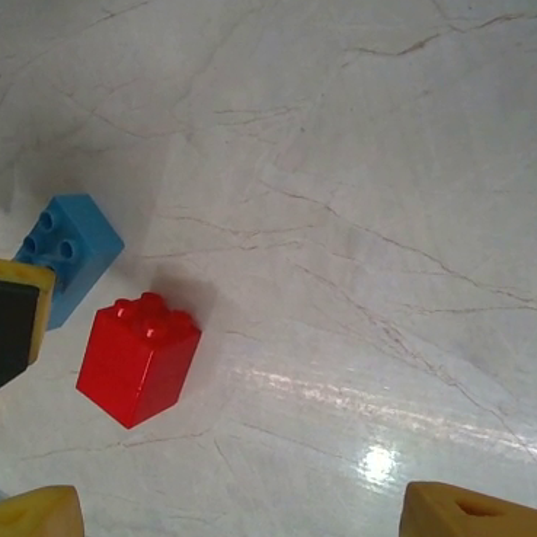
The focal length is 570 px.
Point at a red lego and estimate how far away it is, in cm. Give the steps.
Pixel: (138, 360)
Opposite edges: (115, 417), (159, 296)
Size in pixels = √((159 - 115)² + (417 - 296)²) = 129 px
Real size ≈ 5.2 cm
Distance = focal length × real size / size in pixels = 570 × 5.2 / 129 = 23.0 cm
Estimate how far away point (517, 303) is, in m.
0.17
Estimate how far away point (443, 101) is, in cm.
17.2
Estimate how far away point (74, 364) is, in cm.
28.4
